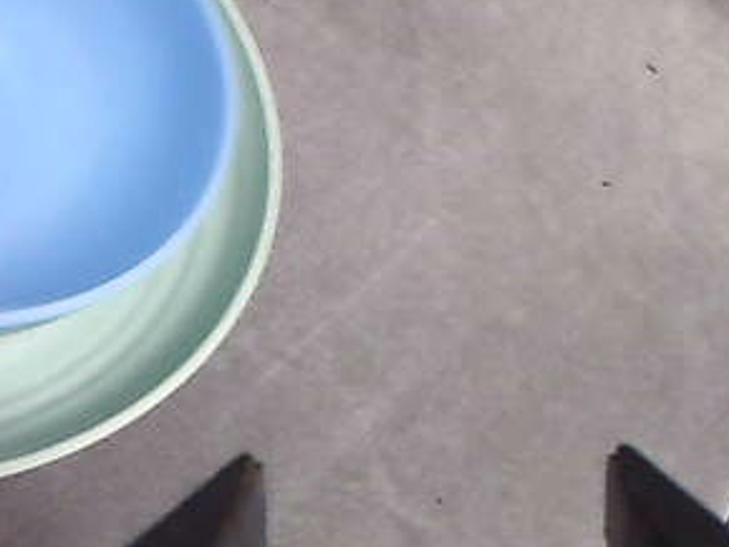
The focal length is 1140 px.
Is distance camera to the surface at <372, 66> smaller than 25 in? yes
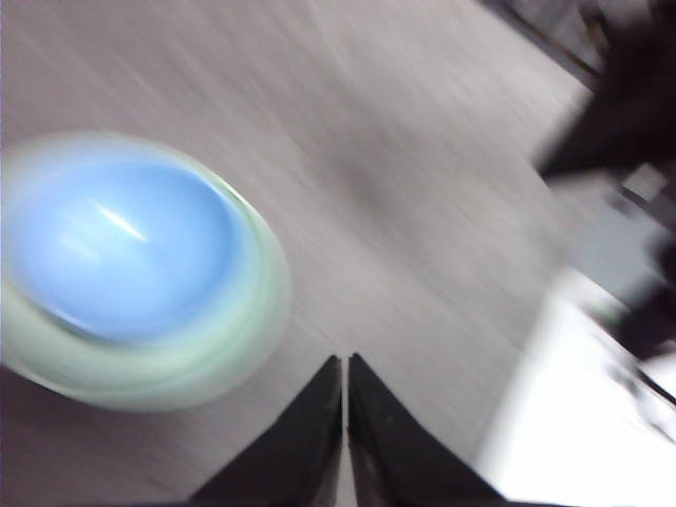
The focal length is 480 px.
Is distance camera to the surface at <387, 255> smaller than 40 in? yes
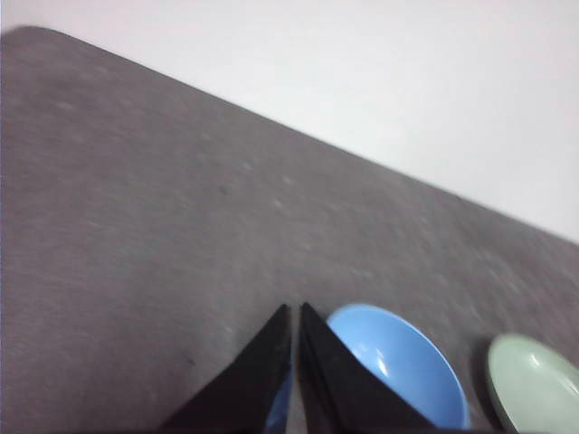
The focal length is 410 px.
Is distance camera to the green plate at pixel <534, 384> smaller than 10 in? no
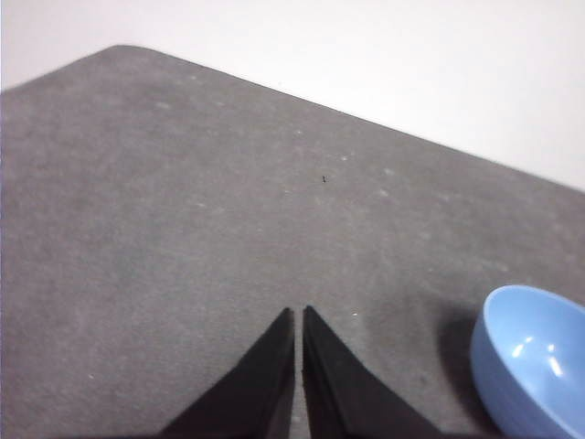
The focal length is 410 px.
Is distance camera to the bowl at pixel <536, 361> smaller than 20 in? yes
